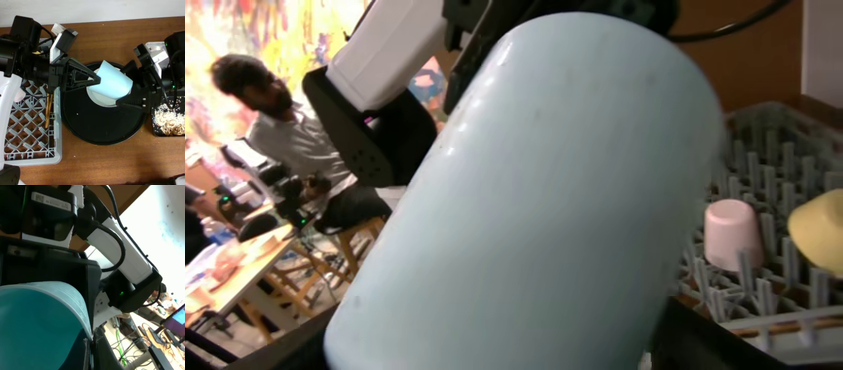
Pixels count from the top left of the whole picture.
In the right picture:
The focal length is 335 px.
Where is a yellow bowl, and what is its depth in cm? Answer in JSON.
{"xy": [817, 231], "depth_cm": 37.8}
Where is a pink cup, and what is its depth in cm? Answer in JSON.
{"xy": [729, 231], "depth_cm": 45.4}
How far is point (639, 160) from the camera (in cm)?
6.7
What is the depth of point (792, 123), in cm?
60.5
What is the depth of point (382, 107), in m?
0.324
